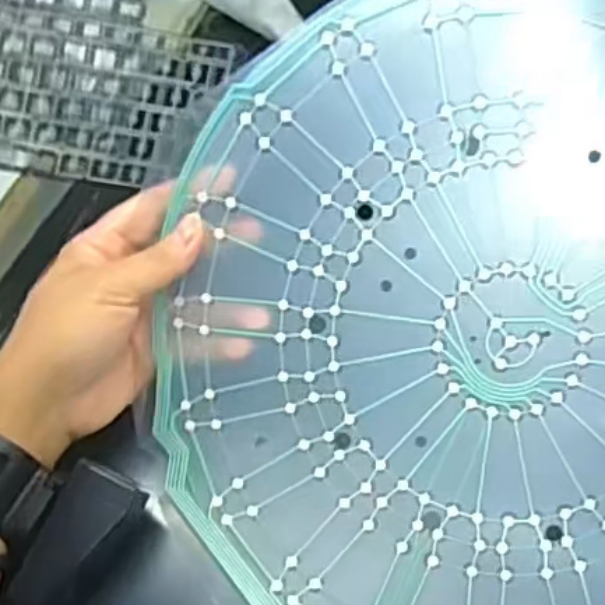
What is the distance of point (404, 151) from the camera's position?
0.388 meters

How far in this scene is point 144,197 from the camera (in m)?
0.394

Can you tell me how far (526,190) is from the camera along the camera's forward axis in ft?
1.260

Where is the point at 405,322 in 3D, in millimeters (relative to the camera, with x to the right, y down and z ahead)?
(51, 11, 385)

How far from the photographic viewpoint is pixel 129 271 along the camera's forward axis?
0.368 metres

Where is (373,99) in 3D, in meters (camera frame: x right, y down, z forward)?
(0.035, -0.091, 0.386)

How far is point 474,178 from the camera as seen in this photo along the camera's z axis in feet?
1.268

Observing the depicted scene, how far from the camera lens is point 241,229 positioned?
0.395 m

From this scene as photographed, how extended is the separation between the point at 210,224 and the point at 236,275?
0.027 metres

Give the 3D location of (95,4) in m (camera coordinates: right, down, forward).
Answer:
(-0.125, -0.178, 0.538)

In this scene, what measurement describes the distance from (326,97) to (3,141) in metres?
0.230

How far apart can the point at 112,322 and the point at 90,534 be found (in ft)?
0.315

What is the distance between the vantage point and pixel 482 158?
15.20 inches

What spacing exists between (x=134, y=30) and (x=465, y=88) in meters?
0.243

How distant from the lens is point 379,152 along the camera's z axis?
388 mm

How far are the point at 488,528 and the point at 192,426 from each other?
0.507 ft

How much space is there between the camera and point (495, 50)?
0.383 metres

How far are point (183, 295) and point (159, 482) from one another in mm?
93
